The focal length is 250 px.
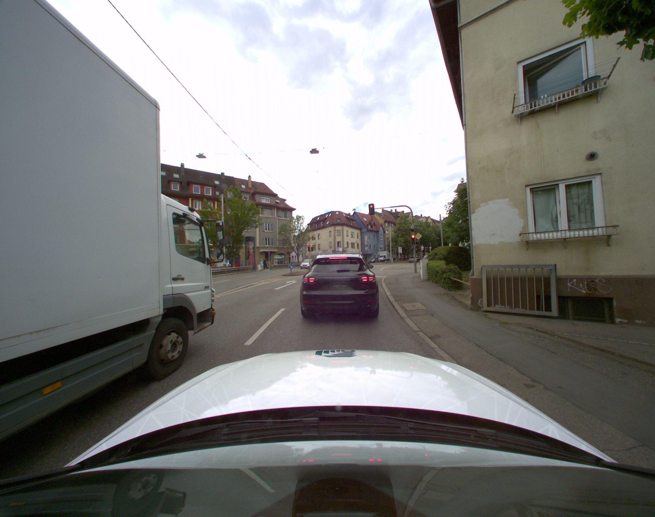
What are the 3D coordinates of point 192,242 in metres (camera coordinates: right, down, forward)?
(-2.28, -0.24, 3.99)

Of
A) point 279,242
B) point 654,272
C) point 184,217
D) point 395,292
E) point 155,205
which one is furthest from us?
point 279,242

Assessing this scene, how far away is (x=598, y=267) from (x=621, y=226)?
0.89 m

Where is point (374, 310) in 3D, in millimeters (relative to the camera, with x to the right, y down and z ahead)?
(970, 1222, 5658)

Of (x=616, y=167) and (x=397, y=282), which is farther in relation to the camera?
(x=397, y=282)

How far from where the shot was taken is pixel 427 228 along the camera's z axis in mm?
74201

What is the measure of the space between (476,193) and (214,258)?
635cm

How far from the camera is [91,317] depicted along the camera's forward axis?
2062mm

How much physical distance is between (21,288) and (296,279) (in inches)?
609

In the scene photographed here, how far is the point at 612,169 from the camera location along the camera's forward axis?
196 inches

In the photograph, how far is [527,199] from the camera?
5778 millimetres

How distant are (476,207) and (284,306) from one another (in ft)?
20.2

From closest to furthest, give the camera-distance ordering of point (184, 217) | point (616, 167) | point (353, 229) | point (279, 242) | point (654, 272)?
point (184, 217)
point (654, 272)
point (616, 167)
point (279, 242)
point (353, 229)

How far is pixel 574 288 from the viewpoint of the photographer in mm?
5200

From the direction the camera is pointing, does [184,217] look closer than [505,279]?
Yes

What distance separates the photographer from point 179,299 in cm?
349

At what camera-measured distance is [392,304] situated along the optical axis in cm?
769

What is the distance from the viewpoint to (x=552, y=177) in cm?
550

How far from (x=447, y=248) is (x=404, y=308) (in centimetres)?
1059

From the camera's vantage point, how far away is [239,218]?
3027 cm

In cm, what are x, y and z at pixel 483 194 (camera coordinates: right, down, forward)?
(385, -158, 625)

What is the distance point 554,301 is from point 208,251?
23.9 feet

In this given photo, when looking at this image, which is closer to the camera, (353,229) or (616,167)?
(616,167)
